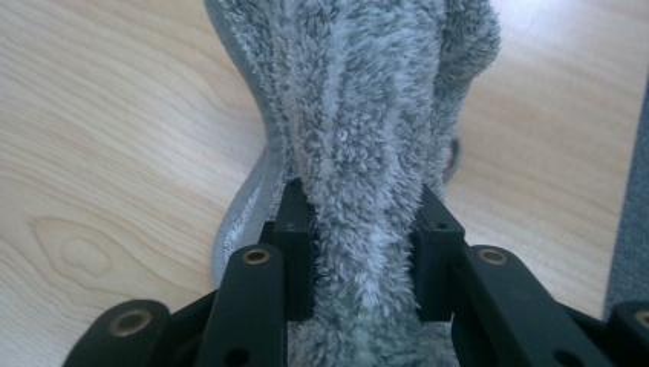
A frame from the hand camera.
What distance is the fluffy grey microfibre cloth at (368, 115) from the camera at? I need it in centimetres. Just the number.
7.4

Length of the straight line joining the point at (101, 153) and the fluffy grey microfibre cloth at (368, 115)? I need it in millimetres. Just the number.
149

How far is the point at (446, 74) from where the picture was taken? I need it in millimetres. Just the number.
98

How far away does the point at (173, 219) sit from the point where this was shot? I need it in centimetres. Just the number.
15.0

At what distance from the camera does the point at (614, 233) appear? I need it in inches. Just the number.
5.8

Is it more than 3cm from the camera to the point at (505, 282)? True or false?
True

